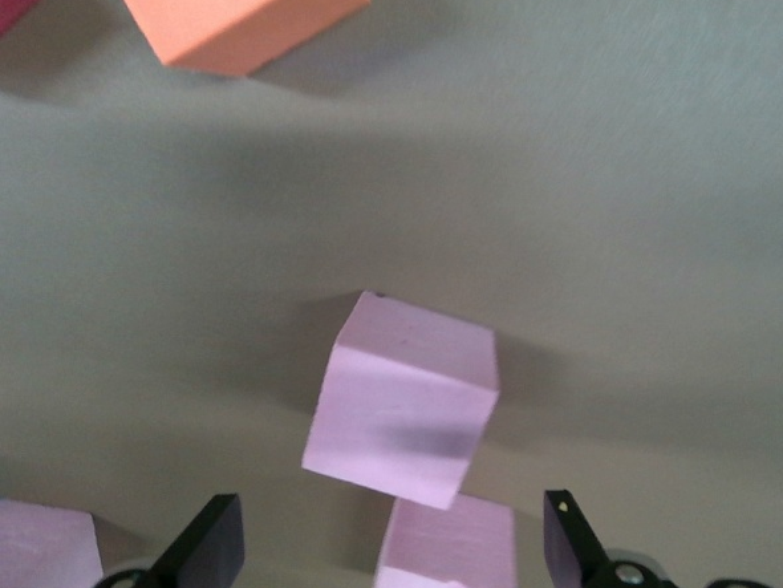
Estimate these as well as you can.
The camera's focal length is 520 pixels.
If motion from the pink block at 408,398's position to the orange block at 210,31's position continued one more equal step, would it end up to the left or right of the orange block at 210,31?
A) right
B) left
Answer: B
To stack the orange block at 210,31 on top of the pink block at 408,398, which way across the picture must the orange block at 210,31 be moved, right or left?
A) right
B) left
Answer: A
